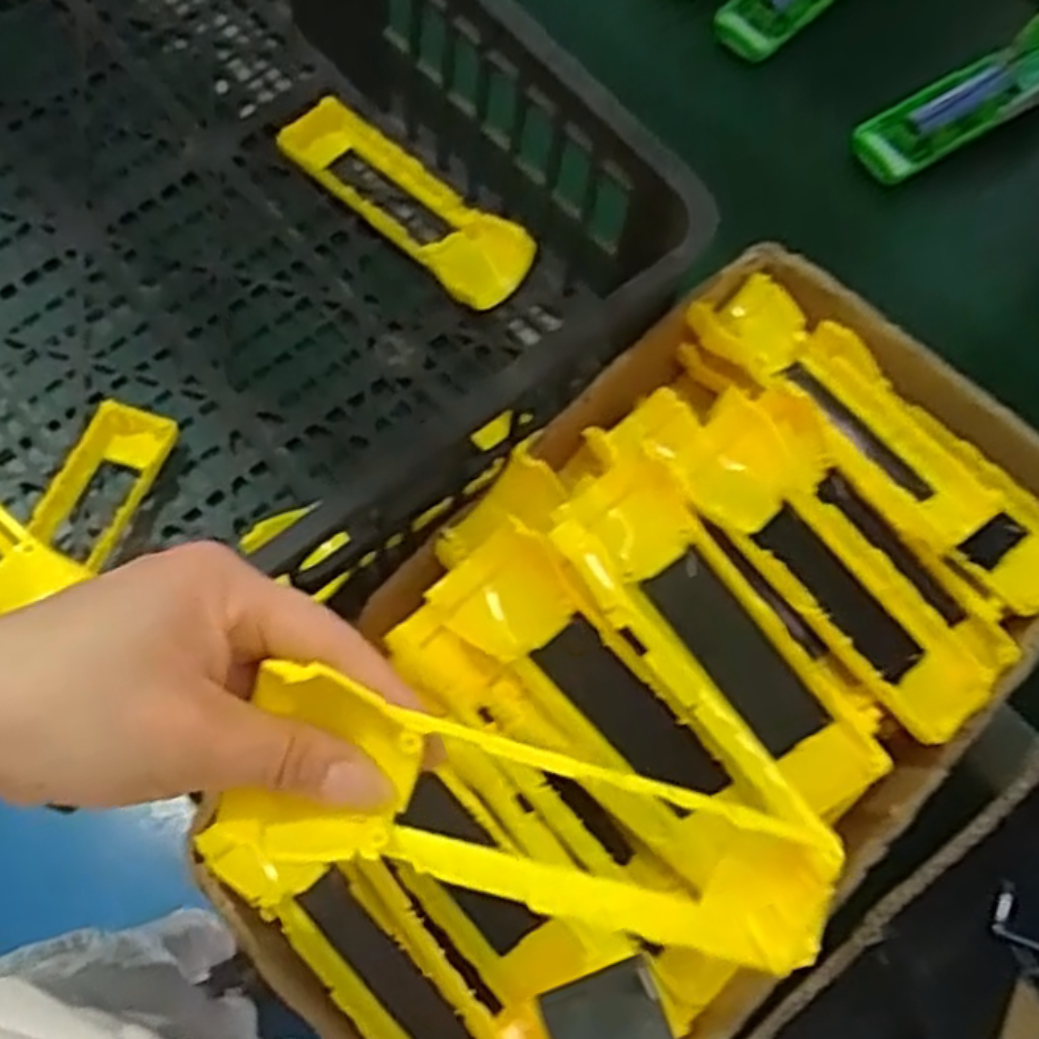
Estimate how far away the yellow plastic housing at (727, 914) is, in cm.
28.8
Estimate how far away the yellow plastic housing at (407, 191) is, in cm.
61.8
